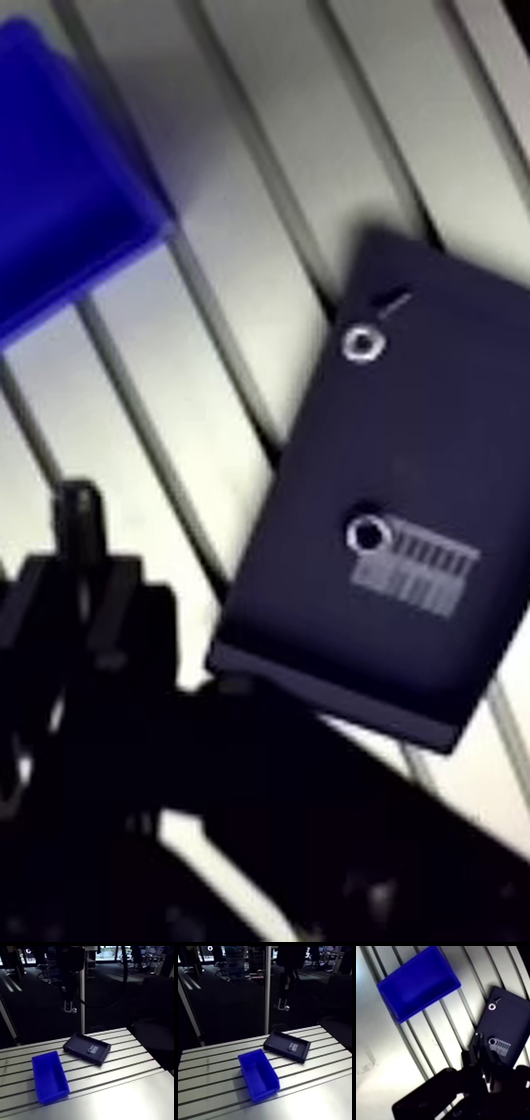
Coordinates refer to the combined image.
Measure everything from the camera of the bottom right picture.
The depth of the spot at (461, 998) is 16.6 in.
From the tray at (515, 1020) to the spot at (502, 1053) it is 3.6 in.
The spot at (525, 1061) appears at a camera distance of 17.4 in.
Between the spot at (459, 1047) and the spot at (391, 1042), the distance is 7.0 in.
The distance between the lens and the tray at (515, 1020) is 16.2 in.
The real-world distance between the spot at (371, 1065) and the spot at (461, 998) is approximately 12.3 in.
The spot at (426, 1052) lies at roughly 18.2 in from the camera.
